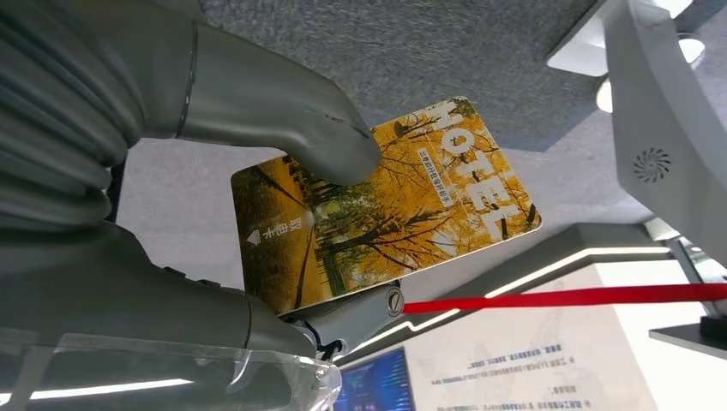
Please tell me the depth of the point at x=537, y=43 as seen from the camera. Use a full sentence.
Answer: Seen from the camera, the point at x=537, y=43 lies at a depth of 1295 millimeters.
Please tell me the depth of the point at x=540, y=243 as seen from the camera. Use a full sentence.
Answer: Seen from the camera, the point at x=540, y=243 lies at a depth of 3473 millimeters.
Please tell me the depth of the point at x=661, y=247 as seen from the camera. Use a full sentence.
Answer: Seen from the camera, the point at x=661, y=247 lies at a depth of 3334 millimeters.
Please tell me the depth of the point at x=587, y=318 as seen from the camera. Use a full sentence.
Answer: Seen from the camera, the point at x=587, y=318 lies at a depth of 2811 millimeters.
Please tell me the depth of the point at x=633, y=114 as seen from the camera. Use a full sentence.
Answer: Seen from the camera, the point at x=633, y=114 lies at a depth of 1060 millimeters.
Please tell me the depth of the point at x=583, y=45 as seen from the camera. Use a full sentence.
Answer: Seen from the camera, the point at x=583, y=45 lies at a depth of 1257 millimeters.
